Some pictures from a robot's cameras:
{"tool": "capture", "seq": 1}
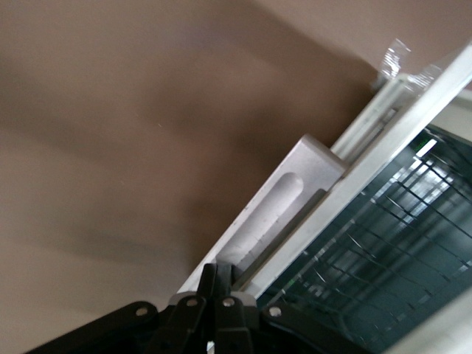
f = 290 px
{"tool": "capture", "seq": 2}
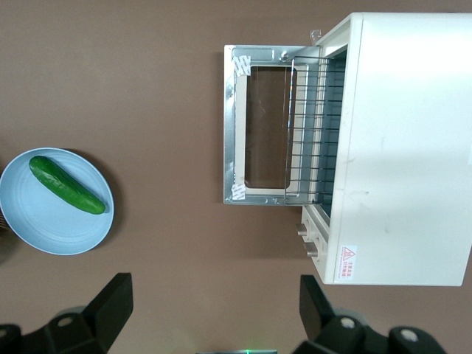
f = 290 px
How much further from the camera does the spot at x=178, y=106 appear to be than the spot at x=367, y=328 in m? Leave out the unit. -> 0.448
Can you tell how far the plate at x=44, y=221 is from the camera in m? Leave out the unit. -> 0.592
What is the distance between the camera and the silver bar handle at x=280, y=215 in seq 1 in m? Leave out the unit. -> 0.183
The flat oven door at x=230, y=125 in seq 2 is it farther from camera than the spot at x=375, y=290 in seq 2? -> no
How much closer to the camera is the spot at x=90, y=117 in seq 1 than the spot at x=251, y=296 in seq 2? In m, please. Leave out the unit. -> 0.405
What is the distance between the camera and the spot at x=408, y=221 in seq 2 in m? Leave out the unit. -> 0.383
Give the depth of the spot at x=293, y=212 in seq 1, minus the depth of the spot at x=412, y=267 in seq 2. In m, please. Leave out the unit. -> -0.220
